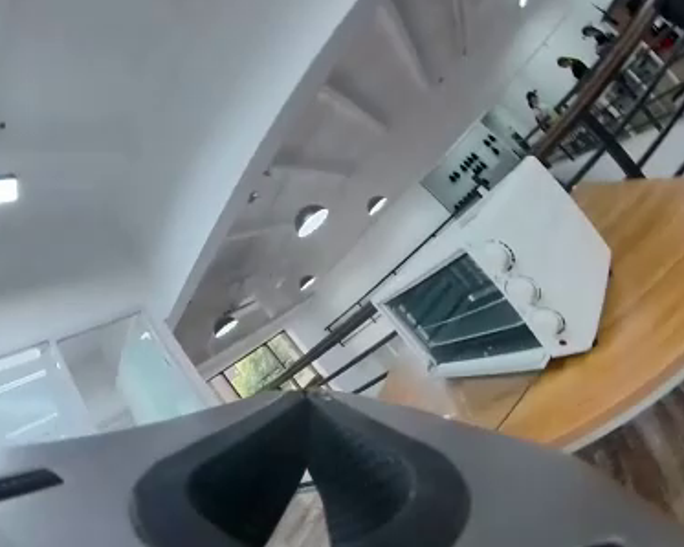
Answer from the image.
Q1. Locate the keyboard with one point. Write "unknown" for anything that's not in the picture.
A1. unknown

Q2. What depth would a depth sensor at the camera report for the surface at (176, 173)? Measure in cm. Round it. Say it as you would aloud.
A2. One hundred ninety-one centimetres.

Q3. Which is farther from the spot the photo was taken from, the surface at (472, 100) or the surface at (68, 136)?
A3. The surface at (472, 100).

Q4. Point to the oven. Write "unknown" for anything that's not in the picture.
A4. (499, 285)

